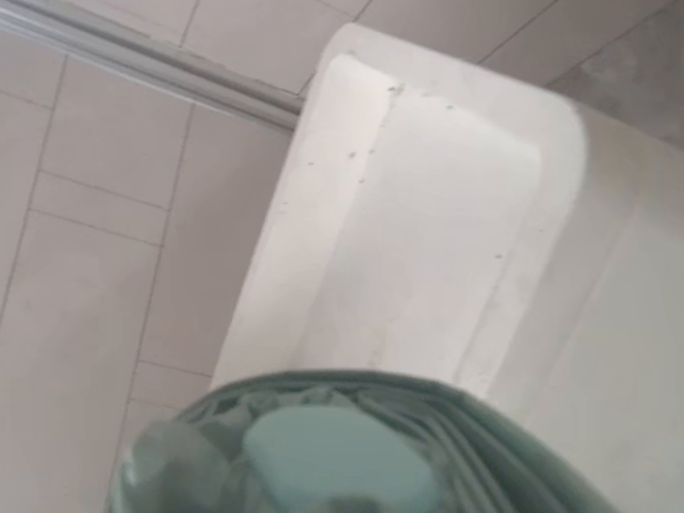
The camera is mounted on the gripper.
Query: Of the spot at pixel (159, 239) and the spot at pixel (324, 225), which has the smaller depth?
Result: The spot at pixel (324, 225).
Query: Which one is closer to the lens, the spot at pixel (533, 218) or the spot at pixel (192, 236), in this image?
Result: The spot at pixel (533, 218).
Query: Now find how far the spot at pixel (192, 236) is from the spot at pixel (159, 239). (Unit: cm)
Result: Approx. 3.4cm.
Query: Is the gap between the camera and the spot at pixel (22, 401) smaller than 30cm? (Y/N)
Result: N.
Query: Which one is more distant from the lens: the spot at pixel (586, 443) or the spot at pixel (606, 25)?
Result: The spot at pixel (606, 25).
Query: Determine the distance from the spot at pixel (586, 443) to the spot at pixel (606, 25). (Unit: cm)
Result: Approx. 44.8cm.
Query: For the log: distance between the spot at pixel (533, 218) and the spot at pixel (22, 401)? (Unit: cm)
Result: Approx. 55.7cm.
